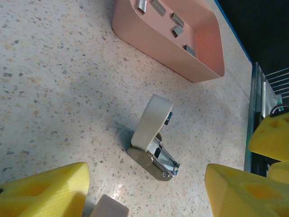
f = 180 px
Query: Please report the distance between the lens and the spot at column 185, row 97. In cm, please. Round it. Tell me briefly.
Result: It's about 26 centimeters away.
Query: What's the depth of the spot at column 247, row 124 in this frame? In cm, please. Round it. Tell me briefly.
Result: About 39 centimeters from the camera.
Query: what depth is the pink tray at column 158, row 59 at
In cm, please. Round it. Tell me briefly.
Result: Roughly 23 centimeters.
Query: More than 10 centimeters between the camera and the spot at column 123, row 149? (Y/N)
Result: Y.
Query: How far back from the lens is the spot at column 222, row 134? In cm, please. Round it. Tell me briefly.
Result: Maybe 30 centimeters.
Query: Relative to the camera, is the spot at column 82, row 195 nearer than the spot at column 277, row 119? (Y/N)
Result: Y.
Query: Estimate the distance between the camera and the spot at column 72, row 108. In cm, please. Round it. Tell me briefly.
Result: Estimated at 15 centimeters.
